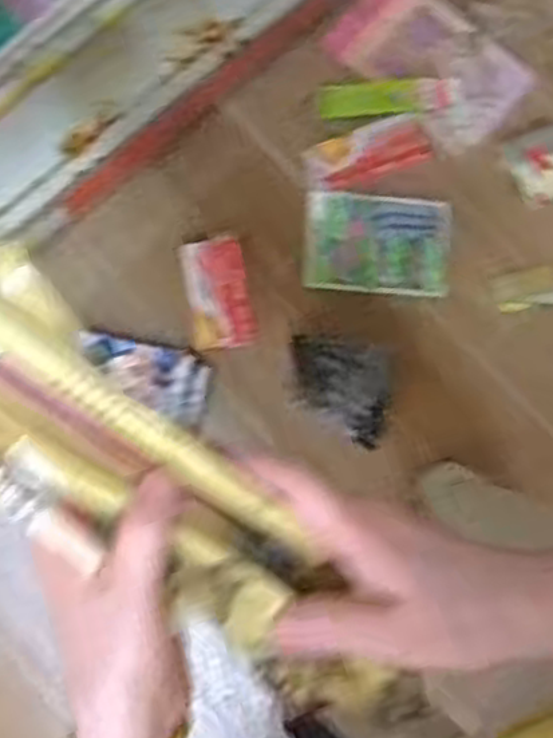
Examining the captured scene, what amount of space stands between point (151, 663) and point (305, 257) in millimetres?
1024

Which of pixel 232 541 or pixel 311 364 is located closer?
pixel 232 541

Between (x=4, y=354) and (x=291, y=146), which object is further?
(x=291, y=146)

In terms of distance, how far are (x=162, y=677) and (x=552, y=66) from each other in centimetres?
132.1

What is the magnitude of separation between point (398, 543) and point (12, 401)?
17.1cm

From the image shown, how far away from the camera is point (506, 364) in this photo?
139.8 cm

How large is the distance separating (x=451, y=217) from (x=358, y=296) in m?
0.191

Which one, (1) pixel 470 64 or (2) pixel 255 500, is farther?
(1) pixel 470 64

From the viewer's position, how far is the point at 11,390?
37.9 centimetres

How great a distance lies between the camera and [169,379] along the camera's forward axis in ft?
4.261

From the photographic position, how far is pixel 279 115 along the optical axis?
1.414 m

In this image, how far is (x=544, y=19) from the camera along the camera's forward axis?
157.6cm

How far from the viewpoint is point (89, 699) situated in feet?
1.303

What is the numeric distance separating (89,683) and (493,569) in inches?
6.91

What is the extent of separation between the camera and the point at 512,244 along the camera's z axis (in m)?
1.454

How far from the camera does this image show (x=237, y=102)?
138.5 centimetres

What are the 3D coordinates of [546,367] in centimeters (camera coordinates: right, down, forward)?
(38.8, -0.5, 142.3)

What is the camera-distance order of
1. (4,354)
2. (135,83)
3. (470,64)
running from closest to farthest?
(4,354) → (135,83) → (470,64)

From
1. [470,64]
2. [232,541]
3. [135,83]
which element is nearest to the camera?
[232,541]

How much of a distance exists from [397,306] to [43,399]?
41.10 inches

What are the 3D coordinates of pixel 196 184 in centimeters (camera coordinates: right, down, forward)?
(-12.0, -27.7, 142.0)

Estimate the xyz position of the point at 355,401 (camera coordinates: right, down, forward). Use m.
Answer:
(0.110, 0.043, 1.383)

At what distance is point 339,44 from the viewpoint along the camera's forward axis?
1570mm
